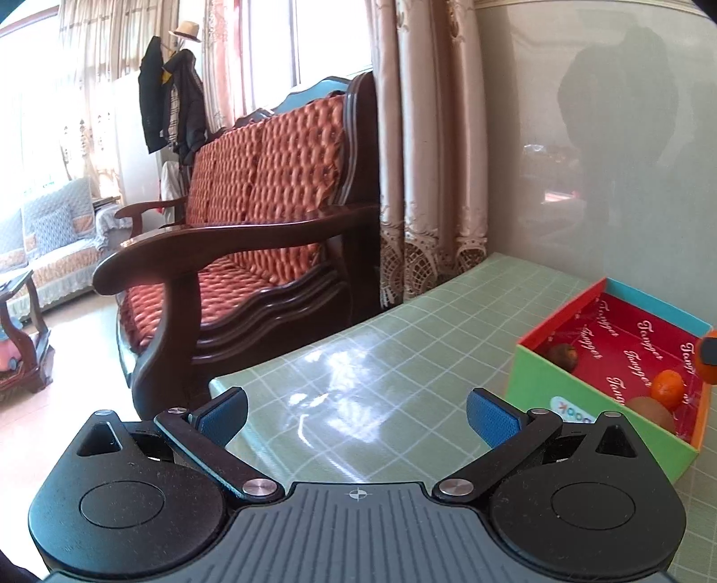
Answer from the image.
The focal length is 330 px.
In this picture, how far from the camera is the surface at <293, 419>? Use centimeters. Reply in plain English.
The surface at <293, 419> is at a depth of 25.6 centimeters.
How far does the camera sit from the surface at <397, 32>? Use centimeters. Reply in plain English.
From the lens, the surface at <397, 32> is about 46.8 centimeters away.
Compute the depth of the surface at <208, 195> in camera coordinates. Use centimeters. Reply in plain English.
The camera is separated from the surface at <208, 195> by 147.6 centimeters.
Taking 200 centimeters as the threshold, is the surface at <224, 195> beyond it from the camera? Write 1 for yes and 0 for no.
0
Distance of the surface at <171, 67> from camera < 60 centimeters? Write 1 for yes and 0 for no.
0
